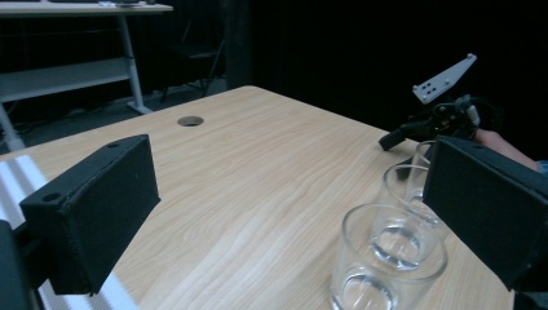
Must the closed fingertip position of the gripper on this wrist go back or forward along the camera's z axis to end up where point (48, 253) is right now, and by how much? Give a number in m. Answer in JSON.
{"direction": "back", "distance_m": 0.049}

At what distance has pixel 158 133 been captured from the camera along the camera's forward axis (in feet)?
1.63

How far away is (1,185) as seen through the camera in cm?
35.4

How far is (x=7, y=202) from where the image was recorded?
0.33m

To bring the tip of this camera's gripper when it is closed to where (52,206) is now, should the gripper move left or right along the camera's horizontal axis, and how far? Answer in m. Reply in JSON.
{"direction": "left", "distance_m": 0.049}

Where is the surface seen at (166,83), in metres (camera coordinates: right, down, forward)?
(-0.952, -0.635, 2.464)

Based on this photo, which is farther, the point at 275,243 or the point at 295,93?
the point at 295,93

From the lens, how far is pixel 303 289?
0.26m

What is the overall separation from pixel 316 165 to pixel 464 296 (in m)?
0.24

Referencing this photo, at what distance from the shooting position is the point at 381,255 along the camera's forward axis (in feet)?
0.93

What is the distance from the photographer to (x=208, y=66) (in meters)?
2.68

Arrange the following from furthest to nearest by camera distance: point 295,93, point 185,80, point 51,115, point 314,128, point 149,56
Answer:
point 185,80 → point 149,56 → point 51,115 → point 295,93 → point 314,128

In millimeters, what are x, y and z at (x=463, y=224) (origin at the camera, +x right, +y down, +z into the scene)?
(56, 20, 83)

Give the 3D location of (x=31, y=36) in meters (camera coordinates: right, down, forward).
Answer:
(-1.523, -0.745, 1.750)

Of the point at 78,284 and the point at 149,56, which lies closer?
the point at 78,284

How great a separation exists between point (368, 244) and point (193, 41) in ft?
8.57

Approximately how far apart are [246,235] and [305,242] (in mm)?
65

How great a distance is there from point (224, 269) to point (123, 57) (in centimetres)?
222.4

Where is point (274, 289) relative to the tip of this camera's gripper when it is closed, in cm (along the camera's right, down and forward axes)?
(-0.4, 12.8, 14.8)

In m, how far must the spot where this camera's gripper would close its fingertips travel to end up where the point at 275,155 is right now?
0.35

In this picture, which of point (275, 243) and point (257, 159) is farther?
point (257, 159)

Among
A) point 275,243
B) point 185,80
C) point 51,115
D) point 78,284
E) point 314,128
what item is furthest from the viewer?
point 185,80

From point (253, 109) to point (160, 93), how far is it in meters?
2.10

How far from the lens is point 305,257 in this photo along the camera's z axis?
0.29m

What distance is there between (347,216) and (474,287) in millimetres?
167

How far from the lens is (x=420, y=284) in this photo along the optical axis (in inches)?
6.60

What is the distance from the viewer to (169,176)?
393 millimetres
